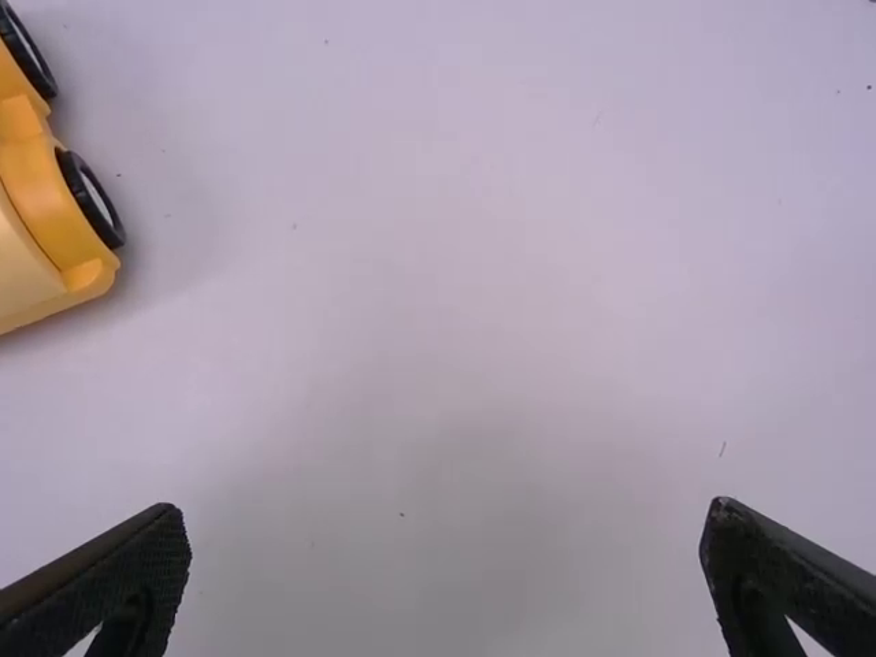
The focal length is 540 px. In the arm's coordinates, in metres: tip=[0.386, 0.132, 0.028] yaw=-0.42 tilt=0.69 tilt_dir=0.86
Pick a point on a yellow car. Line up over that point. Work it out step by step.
Yellow car: at (62, 232)
Spot straight below the gripper: (393, 498)
Offset right in the picture: about -0.086 m
Offset up in the picture: about 0.067 m
Picture right, in the arm's axes = (cos(yaw), sin(yaw)) = (cos(-0.42), sin(-0.42)) = (0.913, -0.408)
Picture up, in the arm's axes = (-sin(yaw), cos(yaw)) = (0.408, 0.913)
Move = offset right * picture right + offset up * picture up = -0.086 * (0.913, -0.408) + 0.067 * (0.408, 0.913) = (-0.051, 0.096) m
New position = tip + move = (0.386, 0.132) + (-0.051, 0.096) = (0.335, 0.228) m
Distance to move = sqrt((-0.051)^2 + 0.096^2) = 0.109 m
Lined up already (within 0.02 m)? 0.109 >= 0.02, so no
